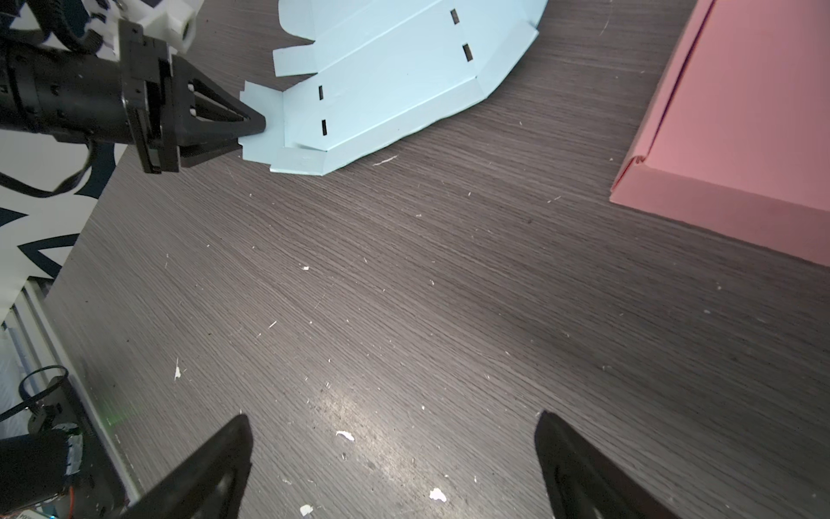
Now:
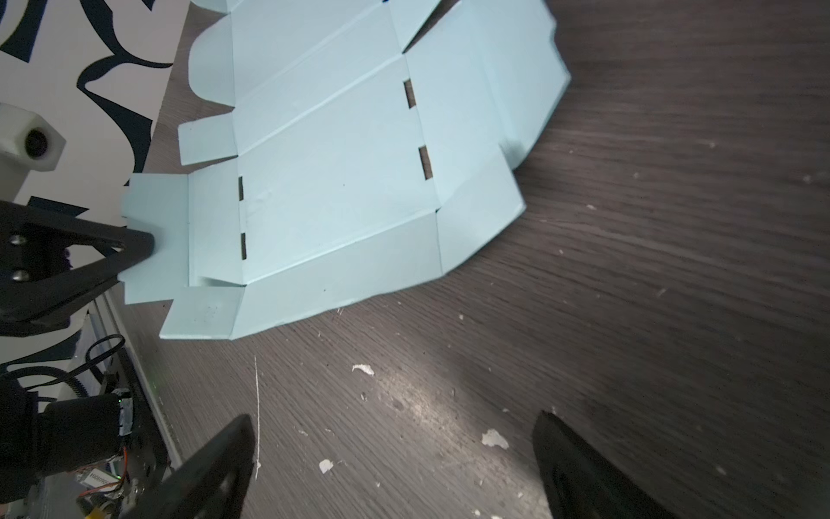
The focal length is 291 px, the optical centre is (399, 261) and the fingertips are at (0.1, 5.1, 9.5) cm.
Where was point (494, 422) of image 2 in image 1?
[439, 483]
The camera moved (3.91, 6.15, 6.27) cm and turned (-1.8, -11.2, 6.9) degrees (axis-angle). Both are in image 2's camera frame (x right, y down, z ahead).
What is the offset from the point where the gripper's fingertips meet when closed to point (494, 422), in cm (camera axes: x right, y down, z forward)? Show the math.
Match in image 1: (439, 483)
Lens distortion: small, but non-square pixels can throw off triangulation
Depth ≈ 12.6 cm
Right of the camera ≈ 4.1 cm
Down from the camera ≈ 6.5 cm
From the fingertips = (right, down, depth) - fingertips = (4.1, 6.5, 12.6) - (0.1, 5.1, 9.5) = (4.0, 1.4, 3.1) cm
Between the fingers? no
